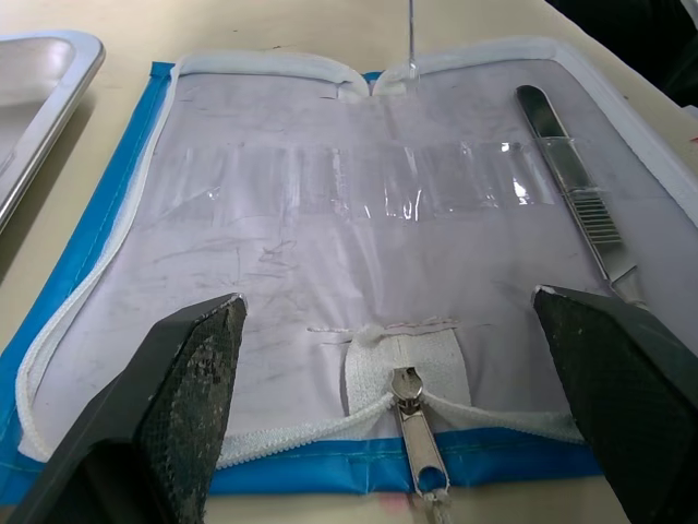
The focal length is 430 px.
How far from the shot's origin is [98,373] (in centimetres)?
10.0

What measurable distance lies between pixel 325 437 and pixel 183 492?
3.3cm

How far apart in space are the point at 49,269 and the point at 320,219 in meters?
0.086

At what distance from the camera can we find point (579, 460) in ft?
0.275

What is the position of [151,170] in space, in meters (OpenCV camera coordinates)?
(-0.070, -0.032, 0.151)

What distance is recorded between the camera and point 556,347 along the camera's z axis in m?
0.090

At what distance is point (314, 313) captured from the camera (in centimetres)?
10.9

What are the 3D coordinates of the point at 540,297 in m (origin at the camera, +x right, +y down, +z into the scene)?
(0.044, 0.008, 0.098)

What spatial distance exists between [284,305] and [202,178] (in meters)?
0.062

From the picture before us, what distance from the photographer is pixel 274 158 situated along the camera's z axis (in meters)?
0.149

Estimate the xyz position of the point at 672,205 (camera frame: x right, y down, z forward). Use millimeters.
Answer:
(92, -16, 119)

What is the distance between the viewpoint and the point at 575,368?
0.081m

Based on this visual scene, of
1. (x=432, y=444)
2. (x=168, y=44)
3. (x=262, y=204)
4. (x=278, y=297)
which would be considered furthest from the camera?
(x=168, y=44)

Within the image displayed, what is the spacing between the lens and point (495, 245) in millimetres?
117

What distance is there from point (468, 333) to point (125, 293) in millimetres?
91

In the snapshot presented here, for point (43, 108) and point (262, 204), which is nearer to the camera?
point (262, 204)

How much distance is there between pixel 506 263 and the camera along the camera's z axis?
113 millimetres

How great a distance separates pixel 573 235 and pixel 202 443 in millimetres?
105

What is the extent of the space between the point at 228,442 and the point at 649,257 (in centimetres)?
11.2

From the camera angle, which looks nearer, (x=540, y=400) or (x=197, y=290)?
(x=540, y=400)

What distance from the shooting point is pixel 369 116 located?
0.528 ft

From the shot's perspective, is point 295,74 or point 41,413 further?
point 295,74

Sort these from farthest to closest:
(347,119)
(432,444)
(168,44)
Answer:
(168,44) → (347,119) → (432,444)
